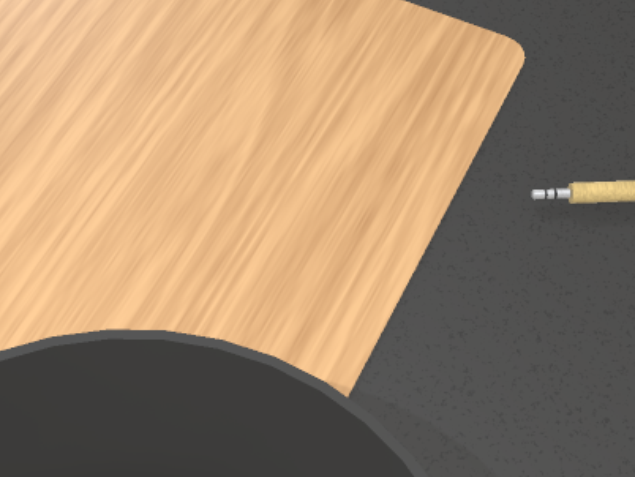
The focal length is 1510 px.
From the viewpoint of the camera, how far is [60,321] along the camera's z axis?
50.4 centimetres

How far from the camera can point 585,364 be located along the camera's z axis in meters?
0.51

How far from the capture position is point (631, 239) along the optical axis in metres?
0.54

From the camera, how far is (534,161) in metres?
0.56

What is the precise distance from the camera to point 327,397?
1.252 feet

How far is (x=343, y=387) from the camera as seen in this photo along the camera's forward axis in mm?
495

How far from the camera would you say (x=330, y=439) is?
0.39 meters

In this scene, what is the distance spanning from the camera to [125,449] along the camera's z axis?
43.0cm

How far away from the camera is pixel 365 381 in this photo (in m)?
0.50
